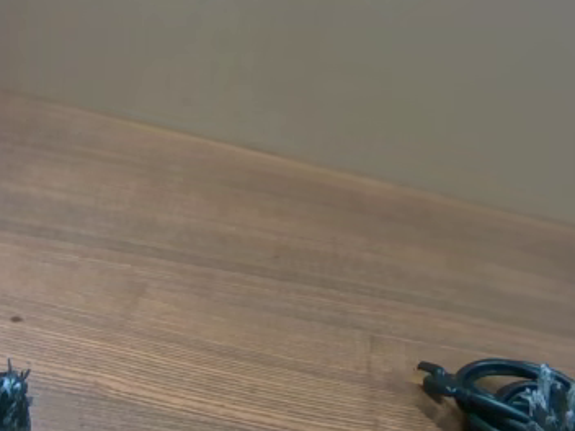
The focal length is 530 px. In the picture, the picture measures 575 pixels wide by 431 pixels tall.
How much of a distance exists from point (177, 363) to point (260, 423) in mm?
62

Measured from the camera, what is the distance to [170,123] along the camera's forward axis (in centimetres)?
61.8

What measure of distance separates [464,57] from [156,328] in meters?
0.43

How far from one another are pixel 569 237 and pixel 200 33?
1.572ft

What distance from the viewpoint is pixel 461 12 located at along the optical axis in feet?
1.78

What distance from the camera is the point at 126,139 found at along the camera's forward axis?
1.853 ft

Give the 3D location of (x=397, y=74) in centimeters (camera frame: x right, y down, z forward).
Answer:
(11.9, -15.3, 57.6)

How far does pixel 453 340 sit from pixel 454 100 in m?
0.30

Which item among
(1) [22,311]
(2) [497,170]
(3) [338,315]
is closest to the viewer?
(1) [22,311]

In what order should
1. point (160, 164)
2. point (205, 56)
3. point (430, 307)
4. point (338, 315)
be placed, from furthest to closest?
point (205, 56), point (160, 164), point (430, 307), point (338, 315)

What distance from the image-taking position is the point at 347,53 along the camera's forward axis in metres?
0.57

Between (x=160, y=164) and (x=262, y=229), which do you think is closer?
(x=262, y=229)

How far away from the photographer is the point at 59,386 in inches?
11.23

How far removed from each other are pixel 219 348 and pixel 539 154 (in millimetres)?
457

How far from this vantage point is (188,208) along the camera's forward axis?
0.47 m

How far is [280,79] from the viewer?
23.09 inches

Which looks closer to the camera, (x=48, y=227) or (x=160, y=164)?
(x=48, y=227)

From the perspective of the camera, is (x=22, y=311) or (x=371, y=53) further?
(x=371, y=53)

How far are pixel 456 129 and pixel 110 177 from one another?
37.7 centimetres

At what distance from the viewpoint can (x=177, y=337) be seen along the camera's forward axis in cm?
33.6

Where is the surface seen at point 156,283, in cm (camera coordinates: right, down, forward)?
(-9.4, 4.8, 37.7)

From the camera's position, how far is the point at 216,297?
14.90 inches

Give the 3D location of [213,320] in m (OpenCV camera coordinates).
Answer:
(-0.050, 0.071, 0.357)
